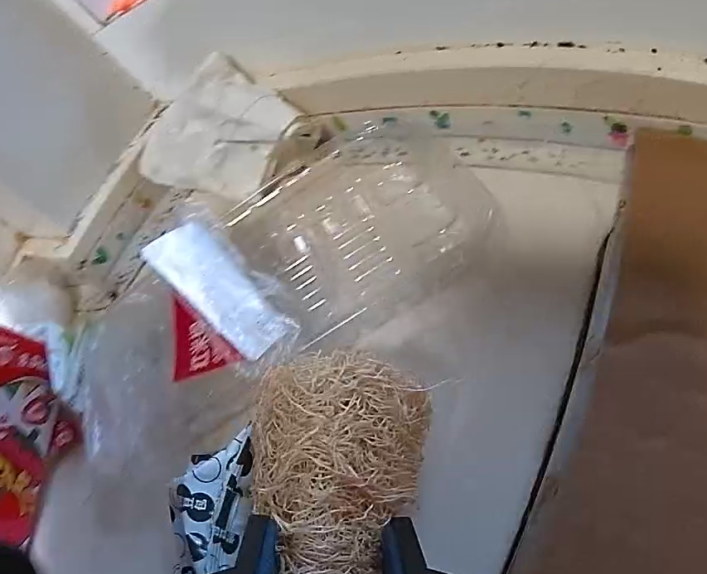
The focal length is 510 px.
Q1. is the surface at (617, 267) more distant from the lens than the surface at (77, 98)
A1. nope

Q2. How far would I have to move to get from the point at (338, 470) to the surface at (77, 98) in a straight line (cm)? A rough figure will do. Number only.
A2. 30

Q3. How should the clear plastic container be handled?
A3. Gently, to avoid crushing it.

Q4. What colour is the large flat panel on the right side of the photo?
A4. Brown.

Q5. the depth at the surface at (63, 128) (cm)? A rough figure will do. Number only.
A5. 28

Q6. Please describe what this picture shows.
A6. A gripper holds a bundle of tangled, fibrous strands above a pale surface, with plastic packaging and wrappers lying nearby and a brown panel on the right.

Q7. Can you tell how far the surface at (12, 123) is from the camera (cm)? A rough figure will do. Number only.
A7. 25

